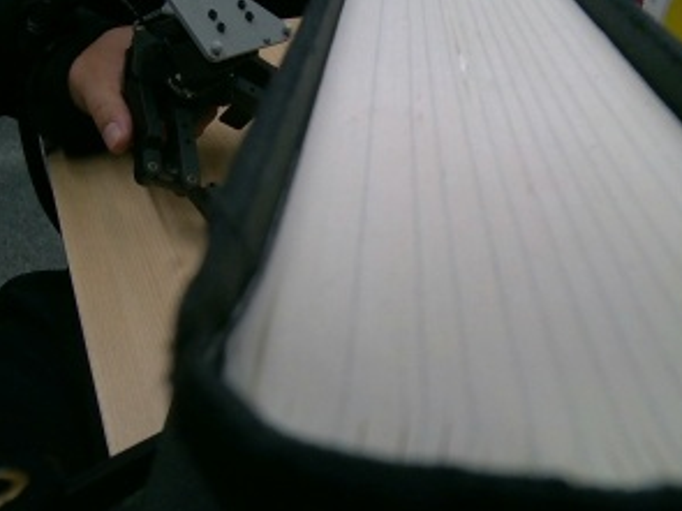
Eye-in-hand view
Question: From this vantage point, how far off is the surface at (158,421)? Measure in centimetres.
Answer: 24.5 cm.

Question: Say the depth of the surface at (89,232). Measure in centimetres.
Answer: 33.2 cm.

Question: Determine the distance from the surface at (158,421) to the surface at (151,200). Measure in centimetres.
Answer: 16.6 cm.

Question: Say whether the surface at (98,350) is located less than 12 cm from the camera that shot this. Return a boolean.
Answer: False

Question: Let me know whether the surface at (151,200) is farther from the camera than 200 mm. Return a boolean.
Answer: True

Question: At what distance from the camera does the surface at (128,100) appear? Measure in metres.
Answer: 0.310 m.

